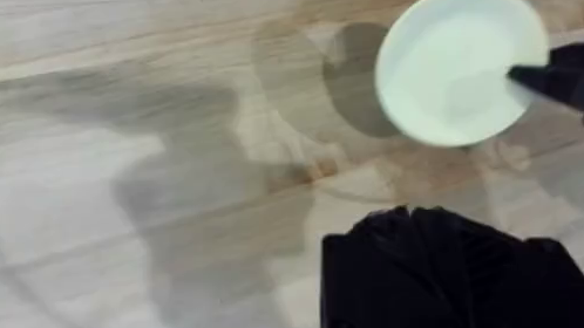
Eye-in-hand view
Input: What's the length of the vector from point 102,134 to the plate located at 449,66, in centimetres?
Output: About 27.6 cm
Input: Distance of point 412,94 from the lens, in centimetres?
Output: About 32.3 cm
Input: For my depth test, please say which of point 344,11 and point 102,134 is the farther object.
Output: Point 344,11
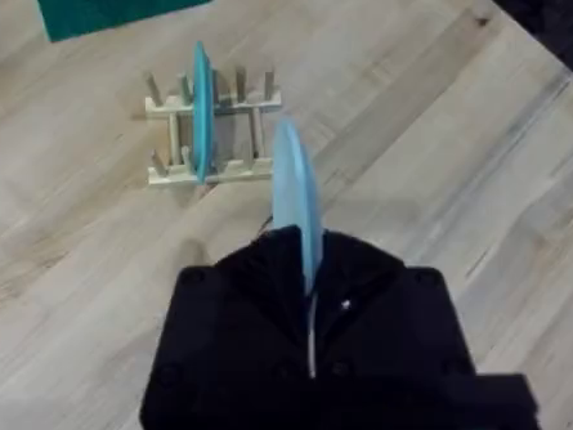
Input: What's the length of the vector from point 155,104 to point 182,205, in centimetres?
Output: About 9.5 cm
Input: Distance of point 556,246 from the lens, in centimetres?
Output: About 45.6 cm
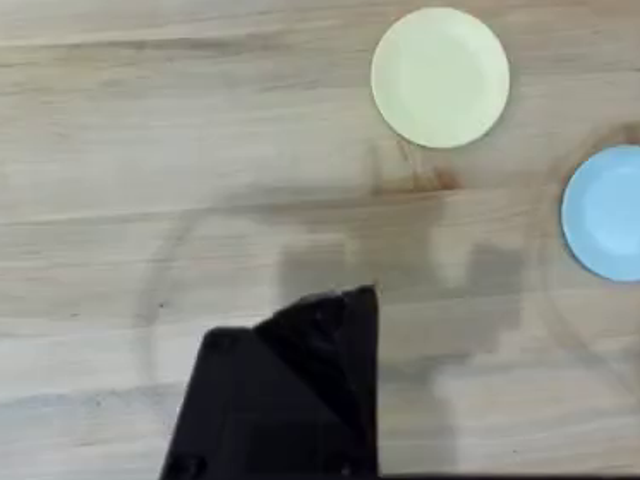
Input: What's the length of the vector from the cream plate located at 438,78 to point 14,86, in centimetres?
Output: About 33.6 cm
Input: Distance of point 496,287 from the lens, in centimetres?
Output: About 51.5 cm
